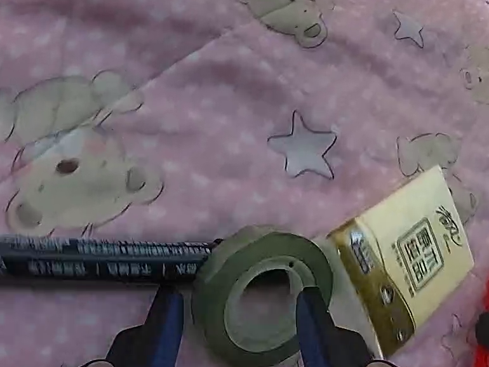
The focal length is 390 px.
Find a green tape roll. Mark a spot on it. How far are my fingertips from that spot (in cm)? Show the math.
Where the fingertips would meet: pixel (237, 297), depth ≈ 13.1 cm
Green tape roll: pixel (257, 251), depth ≈ 11.5 cm
Ahead = object depth - fingertip depth = 11.5 - 13.1 = -1.6 cm
Right of the fingertips ≈ 0.6 cm
Down from the fingertips ≈ -1.8 cm
Total distance = √(ahead² + right² + down²) = √((-1.6)² + 0.6² + (-1.8)²) = 2.5 cm
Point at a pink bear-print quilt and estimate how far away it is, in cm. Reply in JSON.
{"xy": [77, 13], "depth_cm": 12.7}
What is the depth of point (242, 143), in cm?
14.7
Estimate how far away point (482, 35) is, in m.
0.254
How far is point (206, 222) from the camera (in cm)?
13.4
